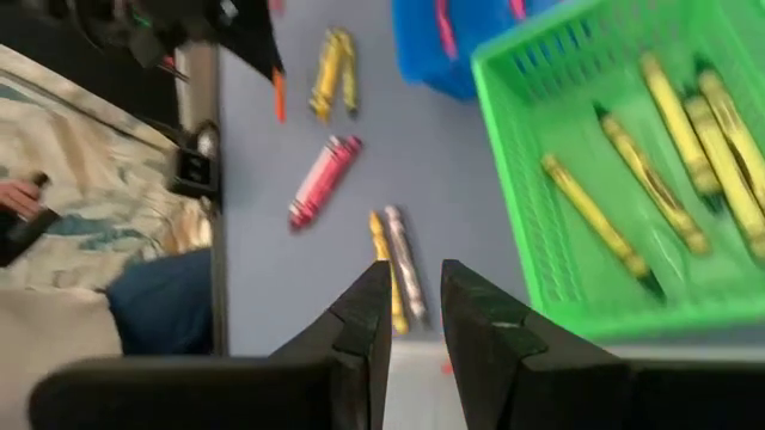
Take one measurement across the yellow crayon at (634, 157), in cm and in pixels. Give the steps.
Physical size: about 9.1 cm
Endpoints: (597, 107), (704, 252)
Size in pixels = sqrt((704 - 597)^2 + (252 - 107)^2) = 180 px
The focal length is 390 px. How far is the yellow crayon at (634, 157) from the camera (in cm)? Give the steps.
Depth = focal length * physical size / size in pixels = 390 * 9.1 / 180 = 19.7 cm
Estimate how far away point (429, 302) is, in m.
0.256
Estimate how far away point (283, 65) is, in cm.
42.4
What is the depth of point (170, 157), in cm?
41.8
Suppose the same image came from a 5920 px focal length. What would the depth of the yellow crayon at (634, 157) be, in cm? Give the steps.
Depth = focal length * physical size / size in pixels = 5920 * 9.1 / 180 = 299.3 cm
